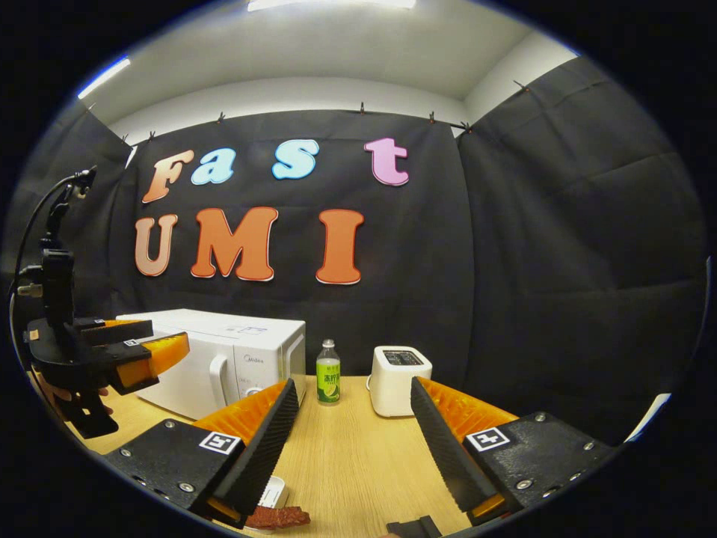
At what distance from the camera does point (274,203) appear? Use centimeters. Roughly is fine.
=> Around 84 centimeters
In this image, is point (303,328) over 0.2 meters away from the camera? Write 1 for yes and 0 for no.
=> 1
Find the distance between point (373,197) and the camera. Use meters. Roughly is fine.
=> Around 0.89 meters
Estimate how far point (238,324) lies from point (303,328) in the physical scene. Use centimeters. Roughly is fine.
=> Around 17 centimeters
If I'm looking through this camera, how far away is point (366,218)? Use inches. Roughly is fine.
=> Around 35 inches
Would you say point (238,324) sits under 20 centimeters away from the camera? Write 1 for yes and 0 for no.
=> 0
